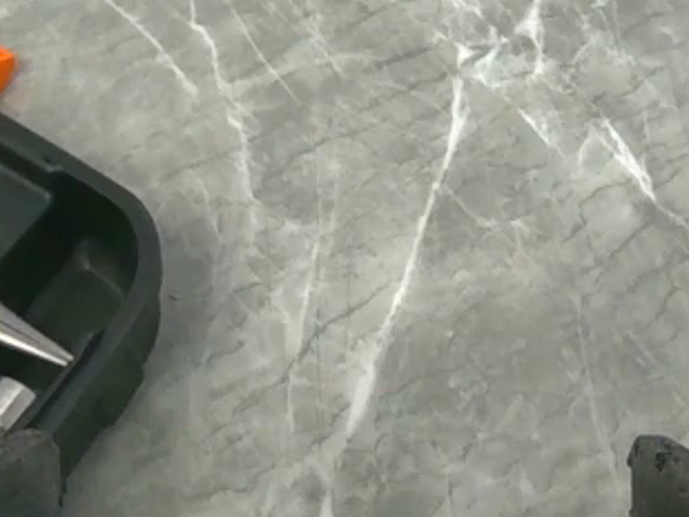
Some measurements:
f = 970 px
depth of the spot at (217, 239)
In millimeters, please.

271

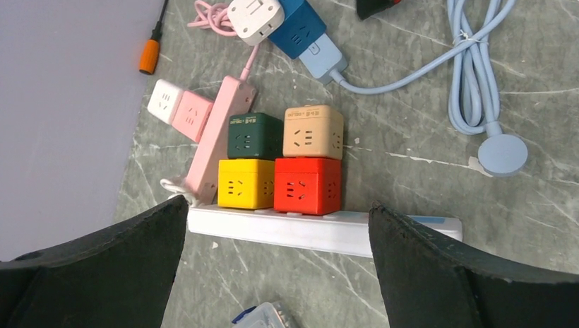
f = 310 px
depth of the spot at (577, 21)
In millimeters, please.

281

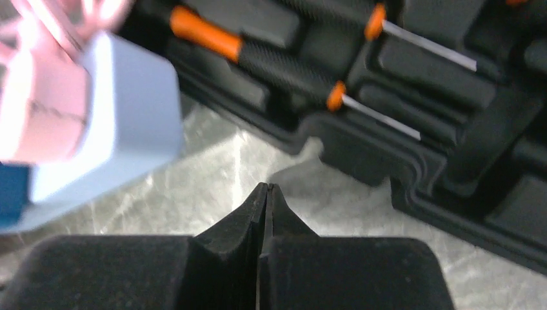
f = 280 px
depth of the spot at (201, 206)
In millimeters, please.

170

